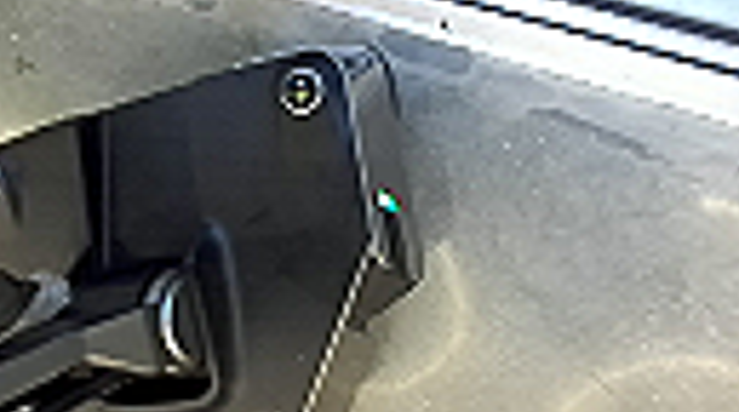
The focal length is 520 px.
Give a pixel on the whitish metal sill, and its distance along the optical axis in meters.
(696, 88), 0.708 m

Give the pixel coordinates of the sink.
I can't see the sink here.

